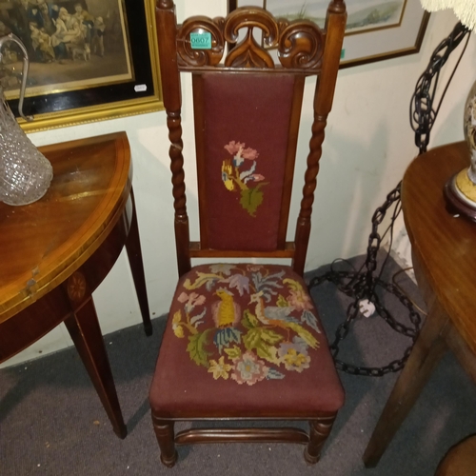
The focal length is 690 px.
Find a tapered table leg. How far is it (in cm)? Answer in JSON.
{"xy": [410, 383], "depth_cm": 181.1}
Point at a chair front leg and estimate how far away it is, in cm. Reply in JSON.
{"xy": [166, 441], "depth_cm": 202.4}
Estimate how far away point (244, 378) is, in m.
1.859
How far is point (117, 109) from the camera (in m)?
1.942
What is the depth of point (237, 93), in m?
1.801
